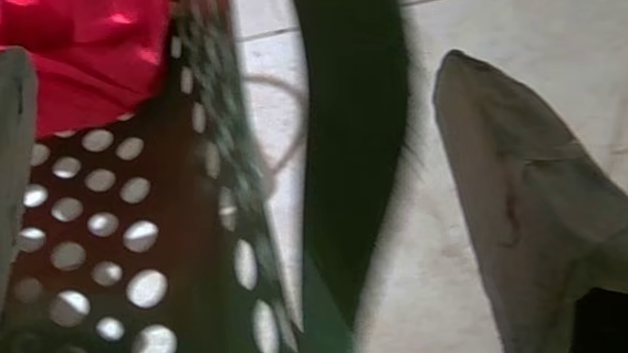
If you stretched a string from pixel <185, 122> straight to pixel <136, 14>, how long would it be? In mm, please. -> Estimated: 64 mm.
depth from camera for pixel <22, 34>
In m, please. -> It's roughly 0.333 m from the lens.
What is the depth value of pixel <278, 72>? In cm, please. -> Around 53.0 cm.
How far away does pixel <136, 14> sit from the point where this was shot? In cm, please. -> Somewhere near 34.7 cm.
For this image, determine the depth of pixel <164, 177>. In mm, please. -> 366 mm from the camera.
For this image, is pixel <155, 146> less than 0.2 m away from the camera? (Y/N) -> N
